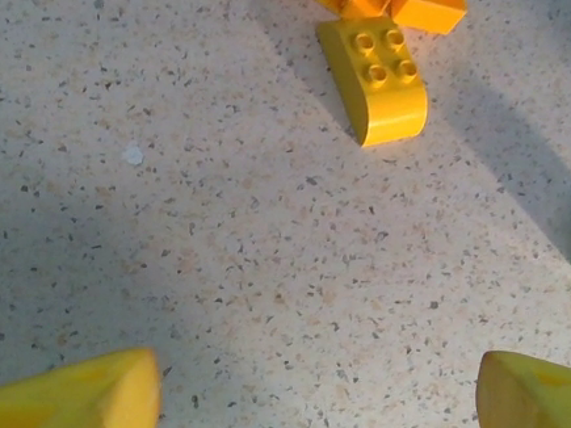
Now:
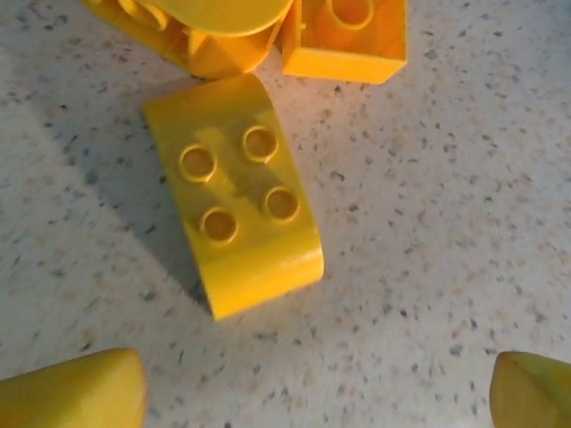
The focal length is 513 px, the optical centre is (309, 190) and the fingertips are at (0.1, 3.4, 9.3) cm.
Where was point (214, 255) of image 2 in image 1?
[374, 91]
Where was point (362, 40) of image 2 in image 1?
out of view
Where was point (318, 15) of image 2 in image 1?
out of view
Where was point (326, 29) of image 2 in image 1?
out of view
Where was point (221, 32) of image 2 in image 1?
out of view
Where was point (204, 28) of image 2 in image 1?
out of view
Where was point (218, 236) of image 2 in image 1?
[376, 81]
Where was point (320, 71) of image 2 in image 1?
[416, 19]
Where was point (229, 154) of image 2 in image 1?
[378, 43]
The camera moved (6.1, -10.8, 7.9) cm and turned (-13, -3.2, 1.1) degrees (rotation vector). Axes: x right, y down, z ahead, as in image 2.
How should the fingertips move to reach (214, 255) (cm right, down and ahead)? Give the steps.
In image 1: (374, 91)
Lens distortion: small
Without the rotation = (374, 91) rotated by (13, 3.2, -1.1) degrees = (406, -41)
Parallax in y = -41 - 255 = -296 px
Pixels from centre = -41 - 190 = -231 px
Depth = (focal length · move down - pixels from centre · move ahead) / parallax = (513 · (-10.8) - (-231) · 7.9) / (-296) = (-5540.4 - (-1824.9)) / (-296) = -3715.5 / (-296) = 12.6 cm
Right of the camera = (x - centre x) · depth / focal length = (214 - 309) · 12.6 / 513 = -2.3 cm
Down from the camera = (y - centre y) · depth / focal length = (255 - 190) · 12.6 / 513 = 1.6 cm
Offset = (right, down, depth) - fingertips = (-2.3, 1.6, 12.6) - (0.1, 3.4, 9.3) = (-2.4, -1.8, 3.3) cm
Between the fingers? no
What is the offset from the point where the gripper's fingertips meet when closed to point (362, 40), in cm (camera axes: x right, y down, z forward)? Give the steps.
In image 1: out of view, so can't triangulate
Depth by eye ≈ 14.0 cm
Right of the camera = (x - centre x) · depth / focal length = (362 - 309) · 14.0 / 513 = 1.4 cm
Down from the camera = (y - centre y) · depth / focal length = (40 - 190) · 14.0 / 513 = -4.1 cm
Offset = (right, down, depth) - fingertips = (1.4, -4.1, 14.0) - (0.1, 3.4, 9.3) = (1.3, -7.5, 4.7) cm
Between the fingers? no
